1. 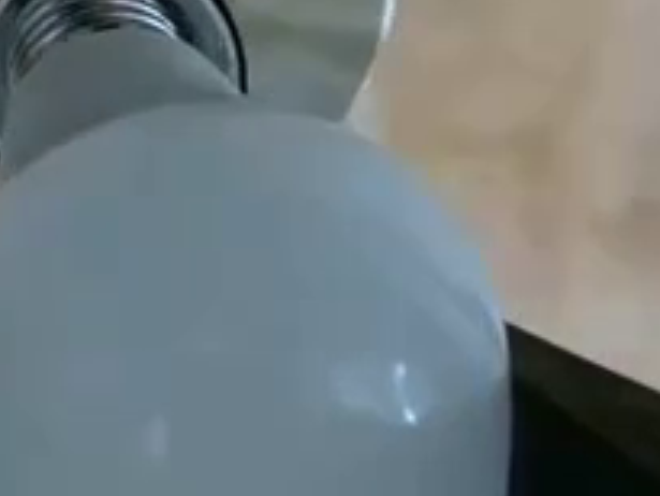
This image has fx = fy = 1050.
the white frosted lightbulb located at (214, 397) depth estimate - 8.4 cm
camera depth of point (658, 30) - 23.3 cm
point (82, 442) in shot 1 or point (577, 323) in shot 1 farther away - point (577, 323) in shot 1
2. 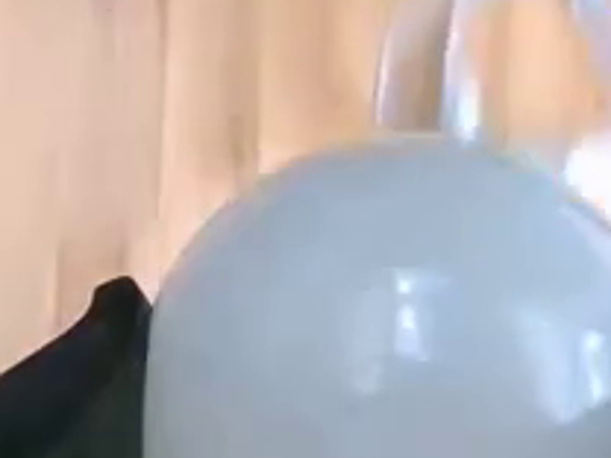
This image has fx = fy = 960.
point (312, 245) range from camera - 8.8 cm
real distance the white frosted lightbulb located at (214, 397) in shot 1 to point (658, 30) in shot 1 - 17.6 cm
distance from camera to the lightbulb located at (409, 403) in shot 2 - 8.5 cm
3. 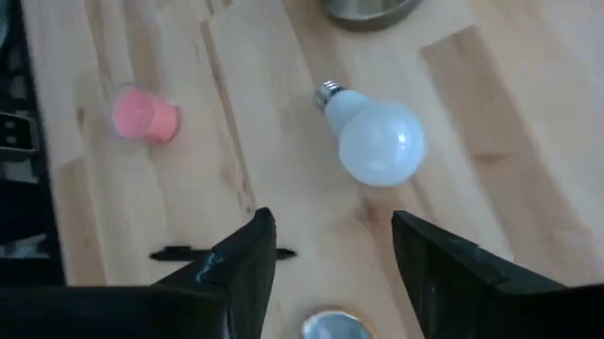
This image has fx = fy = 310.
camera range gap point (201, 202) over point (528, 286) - 22.5 cm
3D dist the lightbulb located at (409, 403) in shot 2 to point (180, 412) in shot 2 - 2.2 cm
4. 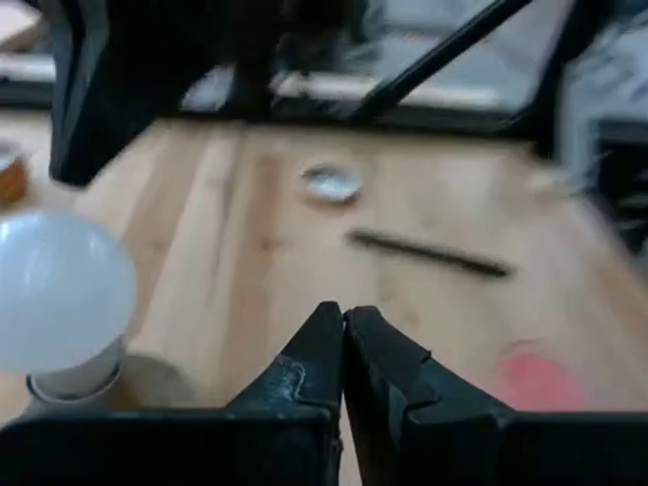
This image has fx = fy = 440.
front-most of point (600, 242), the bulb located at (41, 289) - the bulb located at (41, 289)
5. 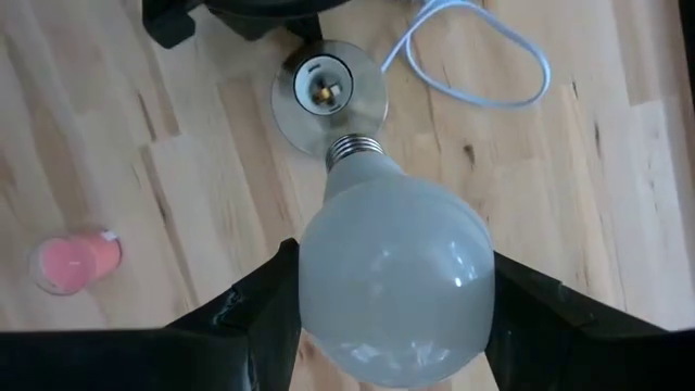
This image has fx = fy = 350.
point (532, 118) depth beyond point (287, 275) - 23.2 cm
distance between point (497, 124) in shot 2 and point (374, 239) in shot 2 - 34.6 cm
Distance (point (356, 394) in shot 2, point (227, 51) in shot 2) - 36.0 cm
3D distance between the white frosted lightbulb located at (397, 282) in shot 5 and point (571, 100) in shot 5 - 31.1 cm
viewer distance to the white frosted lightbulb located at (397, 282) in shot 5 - 8.3 cm
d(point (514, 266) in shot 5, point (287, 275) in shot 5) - 5.5 cm
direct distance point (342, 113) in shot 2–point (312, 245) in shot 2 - 34.0 cm
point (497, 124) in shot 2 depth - 42.1 cm
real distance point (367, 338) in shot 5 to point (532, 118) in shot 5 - 29.5 cm
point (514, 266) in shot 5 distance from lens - 8.6 cm
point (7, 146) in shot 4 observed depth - 39.4 cm
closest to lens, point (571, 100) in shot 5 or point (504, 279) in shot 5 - point (504, 279) in shot 5
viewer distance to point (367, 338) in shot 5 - 8.5 cm
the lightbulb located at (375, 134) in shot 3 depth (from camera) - 19.2 cm
